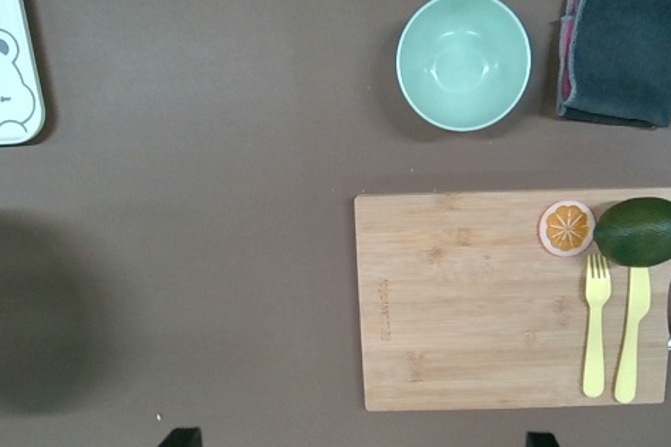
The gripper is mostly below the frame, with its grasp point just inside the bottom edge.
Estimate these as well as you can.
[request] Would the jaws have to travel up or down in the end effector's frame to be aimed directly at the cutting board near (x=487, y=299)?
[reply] down
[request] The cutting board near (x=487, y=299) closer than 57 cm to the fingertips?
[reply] yes
